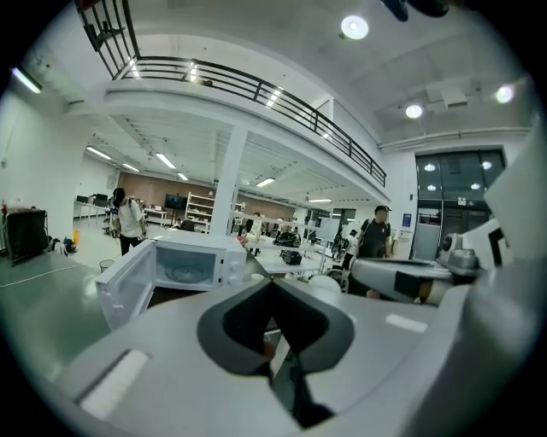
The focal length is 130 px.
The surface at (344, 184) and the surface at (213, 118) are 3.66 m apart.
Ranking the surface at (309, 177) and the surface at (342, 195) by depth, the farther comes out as the surface at (342, 195).
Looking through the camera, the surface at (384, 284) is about 0.09 m away.
